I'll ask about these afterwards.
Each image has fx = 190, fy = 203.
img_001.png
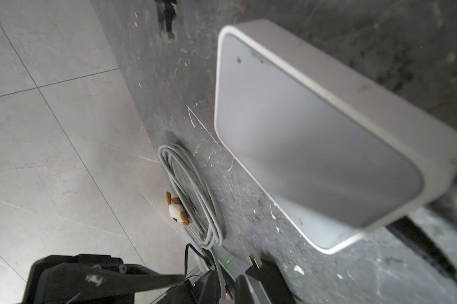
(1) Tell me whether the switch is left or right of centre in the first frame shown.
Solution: Right
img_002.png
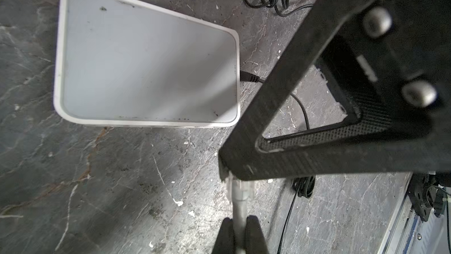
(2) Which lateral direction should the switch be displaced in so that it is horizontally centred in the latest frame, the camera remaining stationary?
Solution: Right
